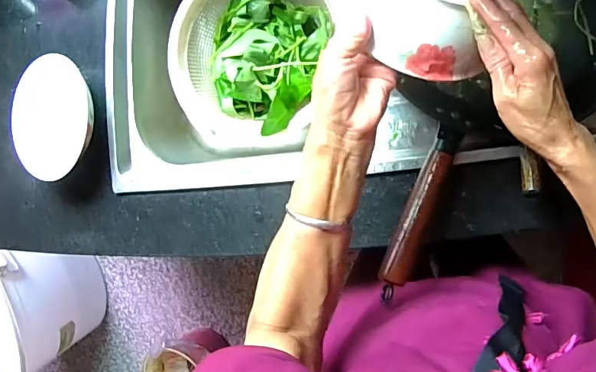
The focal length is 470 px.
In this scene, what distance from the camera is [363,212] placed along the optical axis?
55.9 cm

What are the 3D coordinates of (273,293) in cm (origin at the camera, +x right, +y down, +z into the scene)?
(-2.4, 9.2, 39.7)

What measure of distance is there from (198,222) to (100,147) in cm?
18.8

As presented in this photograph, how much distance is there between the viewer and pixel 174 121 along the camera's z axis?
2.480 feet

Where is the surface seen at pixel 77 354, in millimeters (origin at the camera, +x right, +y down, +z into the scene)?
(-955, 705, 1710)

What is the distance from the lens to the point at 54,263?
1.460 metres

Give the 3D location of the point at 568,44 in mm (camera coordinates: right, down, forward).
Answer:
(353, -185, 522)

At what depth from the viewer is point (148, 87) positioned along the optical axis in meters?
0.691

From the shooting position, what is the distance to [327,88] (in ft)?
1.177

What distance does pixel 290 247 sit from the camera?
0.389 m

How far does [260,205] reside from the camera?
1.939 ft

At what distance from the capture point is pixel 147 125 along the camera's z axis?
0.687 metres

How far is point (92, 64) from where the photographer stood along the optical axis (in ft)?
2.108
